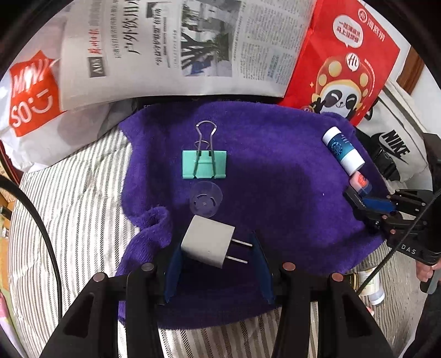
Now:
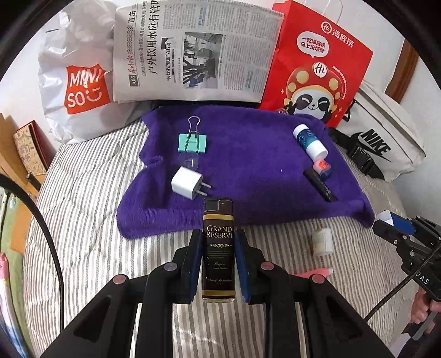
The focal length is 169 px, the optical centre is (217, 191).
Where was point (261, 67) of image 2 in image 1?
[289, 51]
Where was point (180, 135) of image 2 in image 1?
[185, 152]
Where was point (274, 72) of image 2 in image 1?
[303, 59]
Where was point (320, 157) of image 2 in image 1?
[358, 169]
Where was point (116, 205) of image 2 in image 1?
hidden
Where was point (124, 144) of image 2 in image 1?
[98, 169]
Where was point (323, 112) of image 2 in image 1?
[348, 110]
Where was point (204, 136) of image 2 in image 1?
[224, 153]
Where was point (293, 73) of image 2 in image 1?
[325, 63]
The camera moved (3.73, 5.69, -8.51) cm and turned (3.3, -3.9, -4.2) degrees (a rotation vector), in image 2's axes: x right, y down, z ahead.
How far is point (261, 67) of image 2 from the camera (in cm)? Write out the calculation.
In image 1: (289, 51)
Lens distortion: too large to triangulate
Depth by eye: about 23.4 cm
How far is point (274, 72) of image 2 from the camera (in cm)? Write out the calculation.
In image 1: (303, 59)
Lens distortion: too large to triangulate
Depth by eye: about 24.0 cm
